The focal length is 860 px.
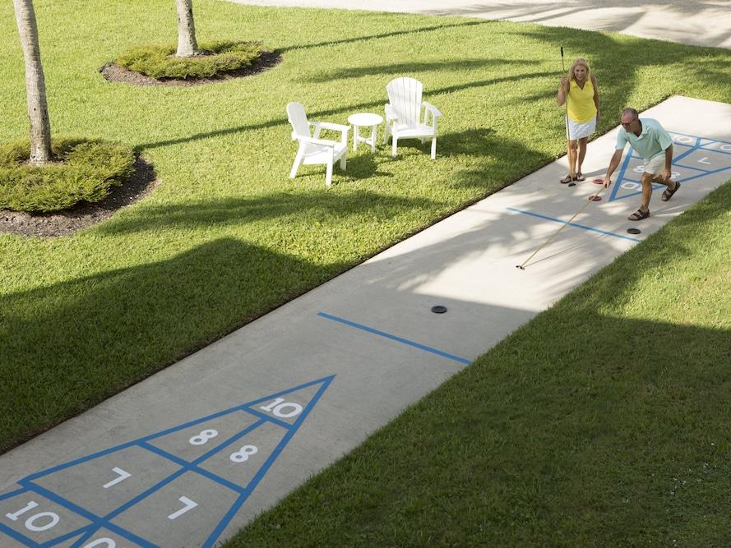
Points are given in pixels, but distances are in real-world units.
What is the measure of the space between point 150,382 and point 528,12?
60.0 ft

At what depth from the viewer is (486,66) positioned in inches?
693

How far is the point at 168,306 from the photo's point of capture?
886 centimetres

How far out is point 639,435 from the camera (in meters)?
6.57

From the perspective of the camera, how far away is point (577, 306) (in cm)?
864

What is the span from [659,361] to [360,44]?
43.9 ft

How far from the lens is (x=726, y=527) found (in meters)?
5.65

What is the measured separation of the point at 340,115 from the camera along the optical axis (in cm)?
1447

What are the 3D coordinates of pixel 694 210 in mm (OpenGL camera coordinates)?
(4150, 799, -10830)

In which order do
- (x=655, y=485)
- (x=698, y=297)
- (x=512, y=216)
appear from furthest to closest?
1. (x=512, y=216)
2. (x=698, y=297)
3. (x=655, y=485)

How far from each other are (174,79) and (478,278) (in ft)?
32.0

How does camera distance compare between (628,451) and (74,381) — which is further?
(74,381)

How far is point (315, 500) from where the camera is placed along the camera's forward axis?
6081mm

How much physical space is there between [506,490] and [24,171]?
836 cm

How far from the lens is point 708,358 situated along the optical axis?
7.58 meters

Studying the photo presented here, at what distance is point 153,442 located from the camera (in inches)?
270

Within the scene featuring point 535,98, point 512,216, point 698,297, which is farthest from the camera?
point 535,98

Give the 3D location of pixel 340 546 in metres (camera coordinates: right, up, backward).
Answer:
(-0.17, -1.79, -5.66)

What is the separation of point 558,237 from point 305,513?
564 cm

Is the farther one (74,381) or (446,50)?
(446,50)

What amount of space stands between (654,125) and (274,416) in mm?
6156

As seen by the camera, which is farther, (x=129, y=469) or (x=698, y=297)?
(x=698, y=297)

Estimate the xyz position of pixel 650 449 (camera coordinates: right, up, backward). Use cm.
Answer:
(213, -132, -642)
